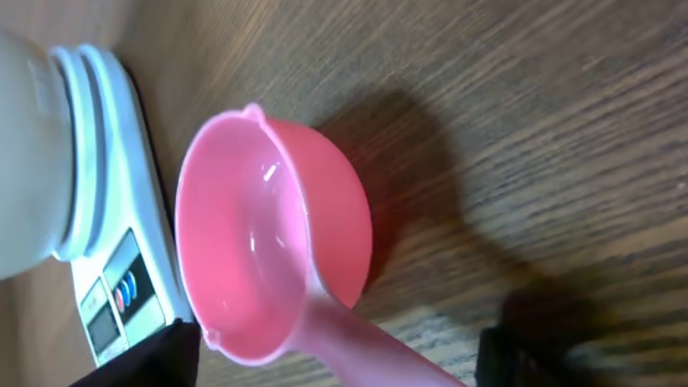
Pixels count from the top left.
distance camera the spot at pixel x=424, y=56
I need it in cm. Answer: Approx. 10.9 cm.
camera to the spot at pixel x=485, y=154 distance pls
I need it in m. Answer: Approx. 0.098 m.
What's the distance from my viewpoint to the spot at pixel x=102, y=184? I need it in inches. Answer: Approx. 9.0 in.
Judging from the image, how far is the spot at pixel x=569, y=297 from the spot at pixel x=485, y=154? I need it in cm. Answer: Approx. 3.7 cm.
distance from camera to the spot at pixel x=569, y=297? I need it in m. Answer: Approx. 0.086 m.
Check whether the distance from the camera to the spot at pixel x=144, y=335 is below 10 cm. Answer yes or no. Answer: No.
